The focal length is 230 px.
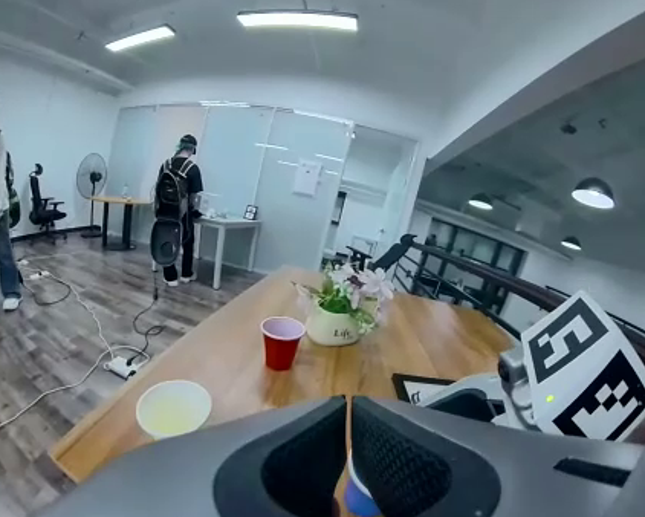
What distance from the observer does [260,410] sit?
285 millimetres

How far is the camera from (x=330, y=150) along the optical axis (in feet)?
10.287

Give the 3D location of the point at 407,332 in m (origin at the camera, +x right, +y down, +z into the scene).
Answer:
(0.250, 0.217, 0.628)

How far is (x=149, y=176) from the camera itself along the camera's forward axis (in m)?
3.415

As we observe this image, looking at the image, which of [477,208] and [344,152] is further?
[477,208]

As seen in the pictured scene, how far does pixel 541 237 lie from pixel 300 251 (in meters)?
5.370

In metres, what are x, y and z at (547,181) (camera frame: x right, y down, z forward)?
(3.962, -1.535, 3.004)

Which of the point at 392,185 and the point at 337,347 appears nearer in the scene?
the point at 337,347

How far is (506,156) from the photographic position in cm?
315.0

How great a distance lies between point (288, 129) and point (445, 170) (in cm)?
346.3

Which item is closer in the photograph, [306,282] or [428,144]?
[306,282]

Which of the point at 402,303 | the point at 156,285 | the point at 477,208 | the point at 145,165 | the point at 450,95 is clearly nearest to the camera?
the point at 402,303

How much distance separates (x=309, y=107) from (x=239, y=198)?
163.0 centimetres

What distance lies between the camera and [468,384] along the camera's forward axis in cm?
17.1

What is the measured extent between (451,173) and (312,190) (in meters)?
3.369

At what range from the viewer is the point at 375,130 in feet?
10.011

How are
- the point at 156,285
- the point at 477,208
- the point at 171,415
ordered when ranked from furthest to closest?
1. the point at 477,208
2. the point at 156,285
3. the point at 171,415

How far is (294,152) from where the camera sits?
318.3 centimetres

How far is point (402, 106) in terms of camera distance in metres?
2.875

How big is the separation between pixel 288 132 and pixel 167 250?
87.88 inches

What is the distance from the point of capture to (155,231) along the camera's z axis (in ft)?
6.741

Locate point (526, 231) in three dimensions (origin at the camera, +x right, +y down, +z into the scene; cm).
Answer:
(451.3, -73.2, 407.8)

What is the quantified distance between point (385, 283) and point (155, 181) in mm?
4371
